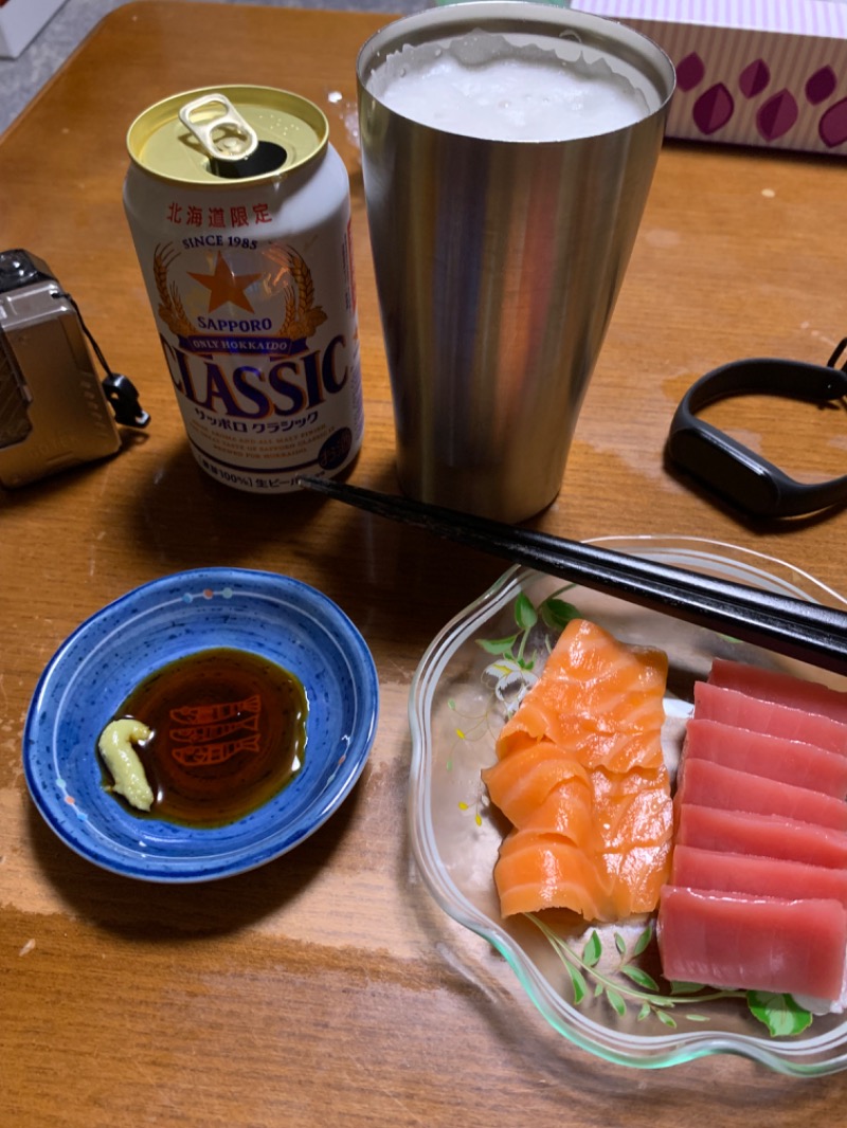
the gold can top near (229, 135) real-world length:
5.7 centimetres
object width the sapporo classic beer can near (249, 278):
5.8 centimetres
the beer foam near (511, 89) max extent:
7.8 centimetres
the salmon sashimi near (601, 788) real width:
5.0 centimetres
